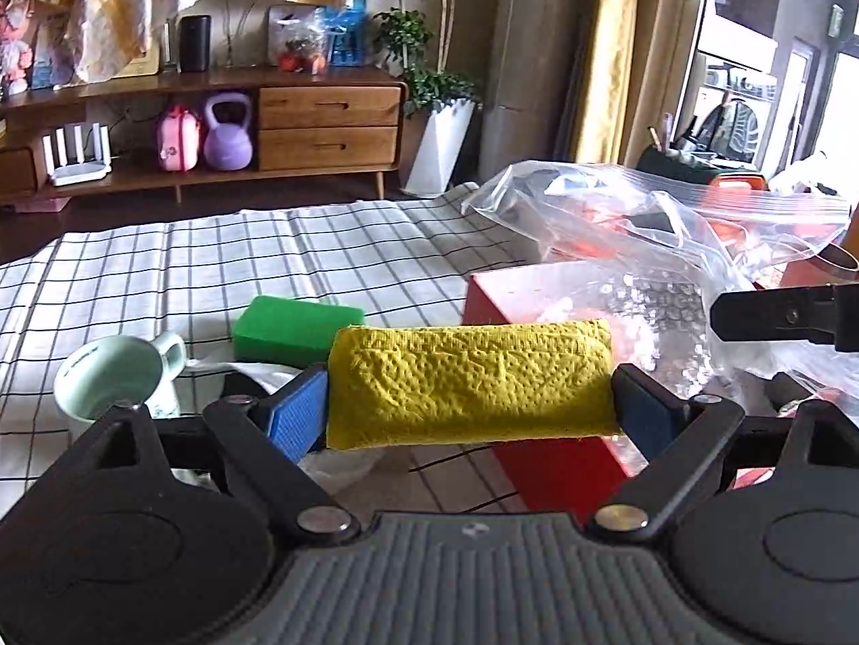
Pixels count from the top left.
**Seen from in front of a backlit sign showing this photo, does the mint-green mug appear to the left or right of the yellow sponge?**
left

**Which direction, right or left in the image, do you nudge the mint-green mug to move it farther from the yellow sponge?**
left

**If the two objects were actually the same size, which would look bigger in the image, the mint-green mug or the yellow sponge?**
the yellow sponge

